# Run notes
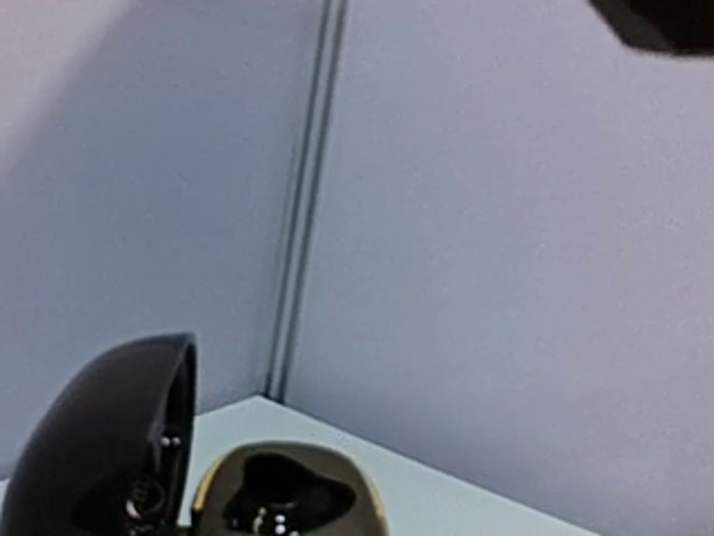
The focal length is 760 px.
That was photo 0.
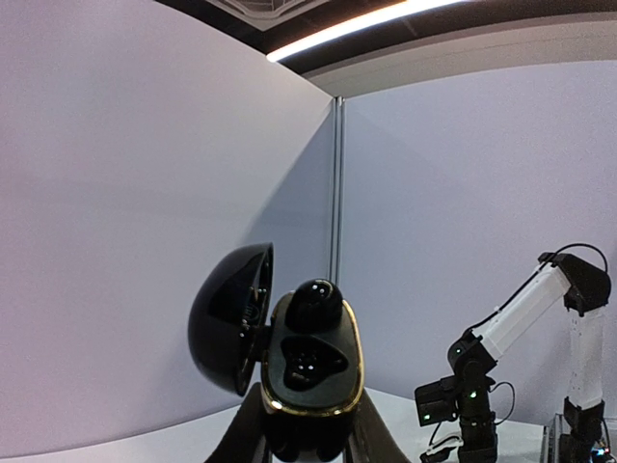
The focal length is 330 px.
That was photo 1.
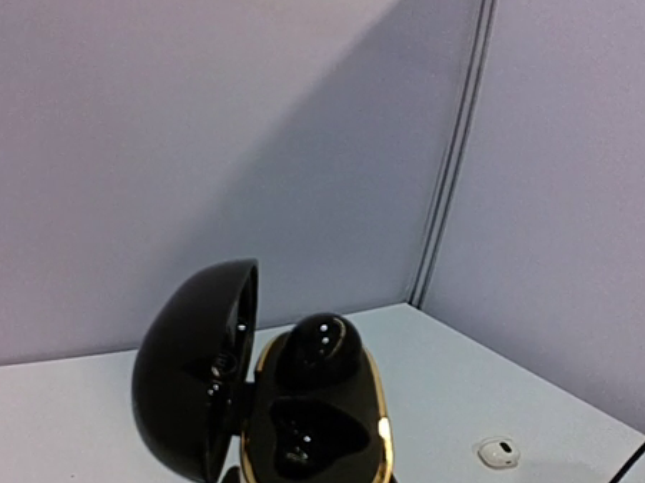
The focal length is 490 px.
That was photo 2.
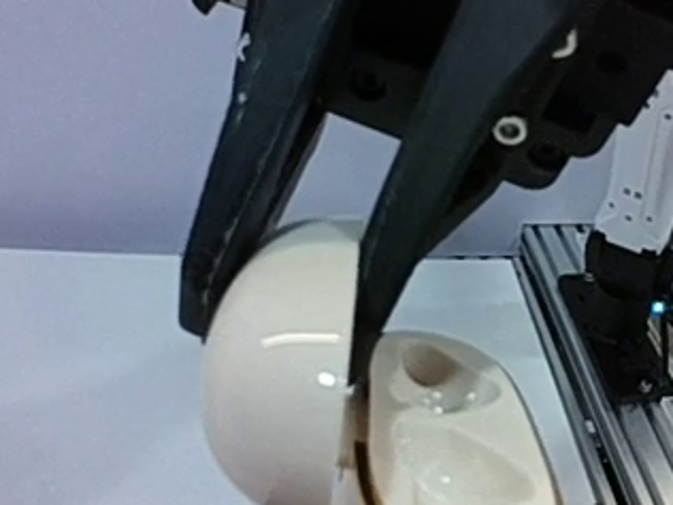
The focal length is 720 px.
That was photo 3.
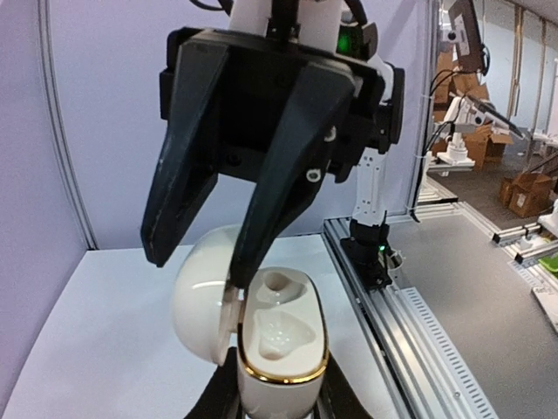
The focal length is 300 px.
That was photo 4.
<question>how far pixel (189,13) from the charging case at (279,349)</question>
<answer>They're about 29.2 inches apart.</answer>
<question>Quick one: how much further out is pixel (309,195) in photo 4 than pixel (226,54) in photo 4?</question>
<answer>Approximately 1.3 inches.</answer>
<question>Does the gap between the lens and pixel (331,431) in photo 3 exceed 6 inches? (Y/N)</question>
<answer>N</answer>
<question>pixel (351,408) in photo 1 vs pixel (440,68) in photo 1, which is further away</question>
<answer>Pixel (440,68) in photo 1 lies farther out.</answer>
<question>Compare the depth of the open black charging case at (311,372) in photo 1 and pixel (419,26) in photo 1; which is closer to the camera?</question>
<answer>Looks like the open black charging case at (311,372) in photo 1.</answer>
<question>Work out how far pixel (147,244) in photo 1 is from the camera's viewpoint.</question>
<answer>That's 23.4 inches.</answer>
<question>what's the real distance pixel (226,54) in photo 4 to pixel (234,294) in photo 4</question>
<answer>Somewhere around 3.2 inches.</answer>
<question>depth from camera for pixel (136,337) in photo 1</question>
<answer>About 22.2 inches.</answer>
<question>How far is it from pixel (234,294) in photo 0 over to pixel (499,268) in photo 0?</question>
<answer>Just about 12.9 inches.</answer>
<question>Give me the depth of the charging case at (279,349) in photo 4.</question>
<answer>Estimated at 2.6 inches.</answer>
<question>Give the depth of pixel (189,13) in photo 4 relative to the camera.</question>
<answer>Roughly 23.0 inches from the viewpoint.</answer>
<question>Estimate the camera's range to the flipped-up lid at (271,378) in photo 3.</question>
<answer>2.6 inches or so.</answer>
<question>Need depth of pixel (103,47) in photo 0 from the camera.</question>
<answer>The depth is 26.1 inches.</answer>
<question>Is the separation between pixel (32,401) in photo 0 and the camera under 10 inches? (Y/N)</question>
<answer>N</answer>
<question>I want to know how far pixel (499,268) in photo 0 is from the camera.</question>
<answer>Roughly 35.0 inches.</answer>
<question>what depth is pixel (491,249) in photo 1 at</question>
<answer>About 29.8 inches from the camera.</answer>
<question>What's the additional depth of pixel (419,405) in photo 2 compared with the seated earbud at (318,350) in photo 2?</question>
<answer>by 23.0 inches</answer>
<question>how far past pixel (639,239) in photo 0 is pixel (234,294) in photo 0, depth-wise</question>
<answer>About 5.5 inches.</answer>
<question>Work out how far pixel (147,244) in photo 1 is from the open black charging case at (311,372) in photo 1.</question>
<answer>I get 24.0 inches.</answer>
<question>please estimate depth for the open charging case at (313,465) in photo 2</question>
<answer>I'd estimate 2.5 inches.</answer>
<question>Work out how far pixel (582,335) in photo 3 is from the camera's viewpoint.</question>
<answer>27.5 inches or so.</answer>
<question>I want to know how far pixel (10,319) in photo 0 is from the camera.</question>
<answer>25.4 inches from the camera.</answer>
